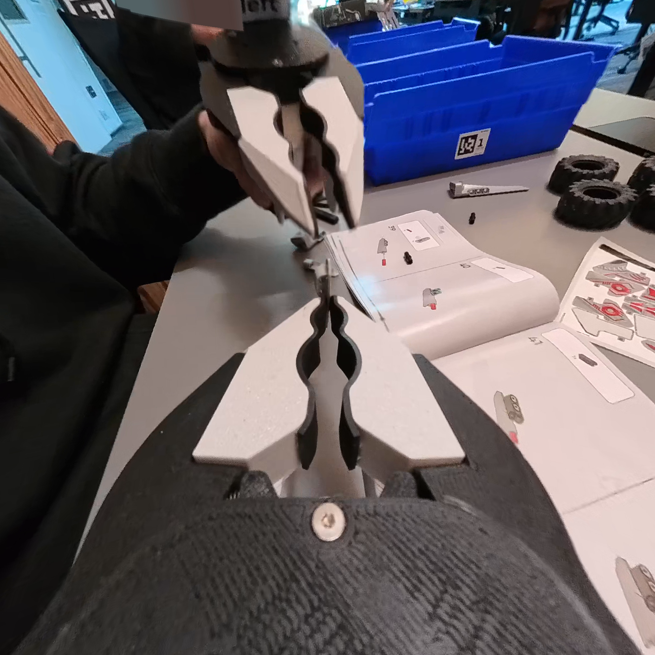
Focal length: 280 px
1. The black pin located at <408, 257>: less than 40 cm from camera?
Yes.
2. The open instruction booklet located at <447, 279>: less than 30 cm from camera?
Yes.
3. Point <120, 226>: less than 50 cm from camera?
Yes.
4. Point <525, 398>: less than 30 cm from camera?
Yes.
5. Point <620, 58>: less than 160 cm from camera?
No.
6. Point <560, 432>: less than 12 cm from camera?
No.
